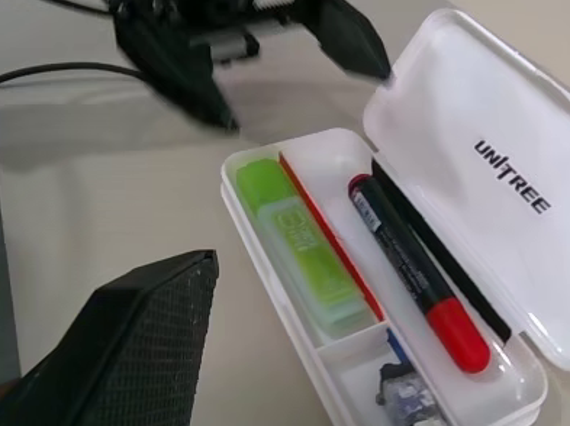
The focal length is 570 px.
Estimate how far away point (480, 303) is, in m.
0.269
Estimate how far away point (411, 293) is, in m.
0.274
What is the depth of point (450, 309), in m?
0.260
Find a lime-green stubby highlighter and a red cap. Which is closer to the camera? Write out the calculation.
Lime-green stubby highlighter: pixel (299, 249), depth ≈ 28.5 cm
Red cap: pixel (448, 318), depth ≈ 25.8 cm
Depths: 25.8 < 28.5
Closer: red cap
